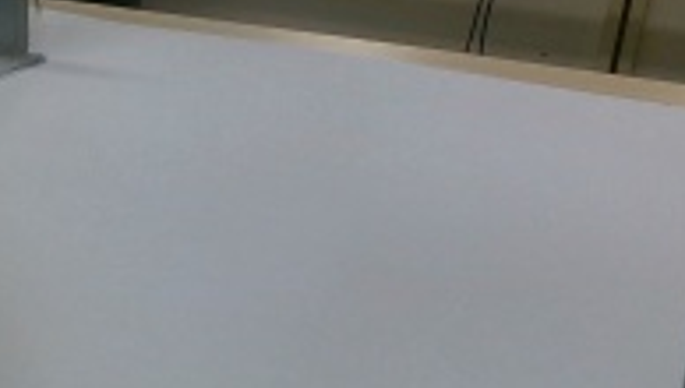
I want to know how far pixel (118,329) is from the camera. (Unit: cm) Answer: 24.3cm
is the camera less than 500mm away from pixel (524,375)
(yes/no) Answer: Yes
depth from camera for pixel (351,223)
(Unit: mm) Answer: 312mm
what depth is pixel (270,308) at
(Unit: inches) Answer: 10.1in
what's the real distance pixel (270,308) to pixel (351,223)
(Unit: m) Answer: 0.067m
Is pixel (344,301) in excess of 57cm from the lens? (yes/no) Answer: No
